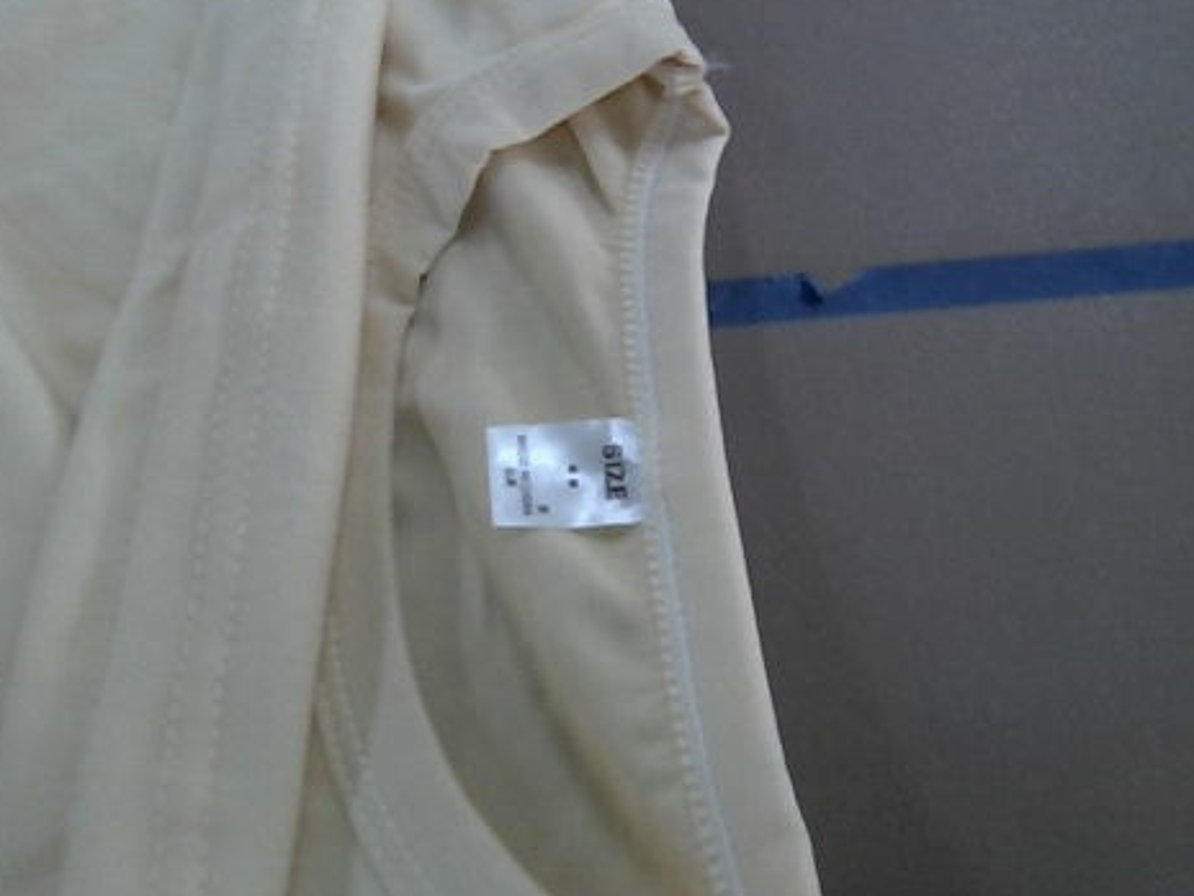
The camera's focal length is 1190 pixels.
Can I get the width of the small white neck label seen at (562, 475)?
Options: 4.9 cm | 9.1 cm | 2.7 cm | 16.7 cm
2.7 cm
